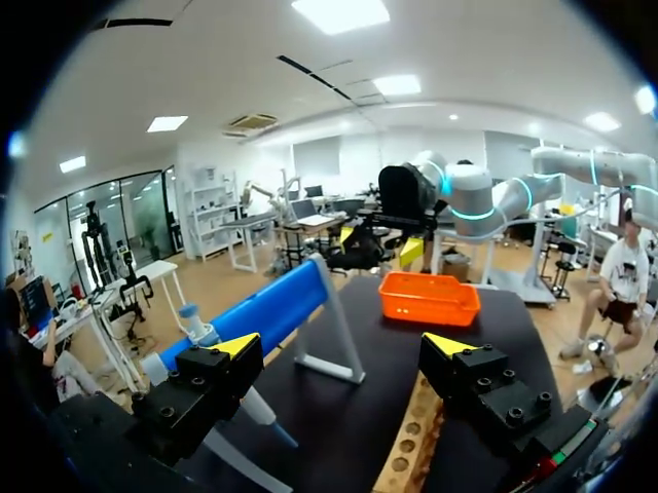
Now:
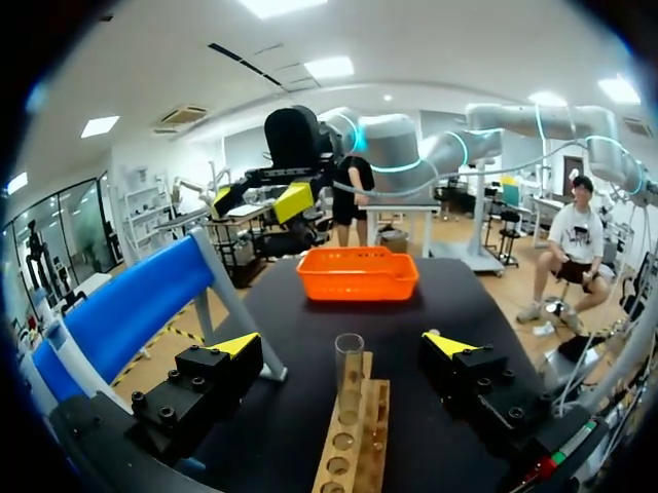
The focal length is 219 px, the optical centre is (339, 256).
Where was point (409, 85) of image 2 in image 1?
[474, 105]
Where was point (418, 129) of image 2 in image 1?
[484, 150]
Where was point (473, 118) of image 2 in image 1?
[537, 162]
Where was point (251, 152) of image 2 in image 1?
[320, 161]
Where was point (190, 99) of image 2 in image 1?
[260, 107]
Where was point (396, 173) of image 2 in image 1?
[474, 220]
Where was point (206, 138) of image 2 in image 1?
[274, 144]
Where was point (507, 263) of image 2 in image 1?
[559, 296]
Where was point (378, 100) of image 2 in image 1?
[445, 119]
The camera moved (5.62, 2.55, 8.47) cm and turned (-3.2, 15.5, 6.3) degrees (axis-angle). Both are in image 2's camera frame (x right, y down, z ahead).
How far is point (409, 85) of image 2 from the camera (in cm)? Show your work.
In image 1: (474, 105)
Lens distortion: too large to triangulate
Depth ≈ 263.3 cm
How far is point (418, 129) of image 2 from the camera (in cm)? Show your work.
In image 1: (484, 150)
Lens distortion: too large to triangulate
Depth ≈ 434.0 cm
